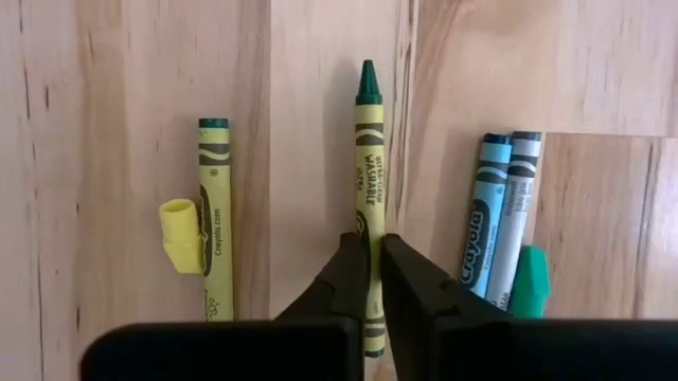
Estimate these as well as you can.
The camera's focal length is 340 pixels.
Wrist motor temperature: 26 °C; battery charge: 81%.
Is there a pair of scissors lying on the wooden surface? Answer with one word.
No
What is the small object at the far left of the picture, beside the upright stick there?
It is a small, hollow yellow piece that looks like a cap.
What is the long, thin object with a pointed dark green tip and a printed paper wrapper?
It is a crayon.
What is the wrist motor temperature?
The wrist motor temperature is 26 °C.
How far sideways, vertically and forward or back is the green-tipped crayon @ (x=369, y=148) from the tool tip? Roughly is fine.
Left by 4 millimetres, then up by 32 millimetres, then back by 0 millimetres
Alignment to the yellow crayon @ (x=215, y=212), two components please: lateral and vertical. Roughly is fine.
Left by 49 millimetres, then up by 14 millimetres
